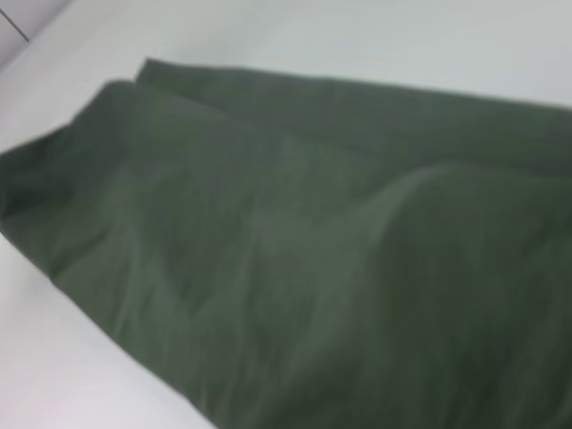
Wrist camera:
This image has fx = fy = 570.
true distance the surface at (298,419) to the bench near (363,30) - 0.322 m.
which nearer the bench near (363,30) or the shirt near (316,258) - The shirt.
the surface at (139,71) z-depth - 0.608 m.
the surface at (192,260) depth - 0.404 m.
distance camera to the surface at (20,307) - 0.470 m.
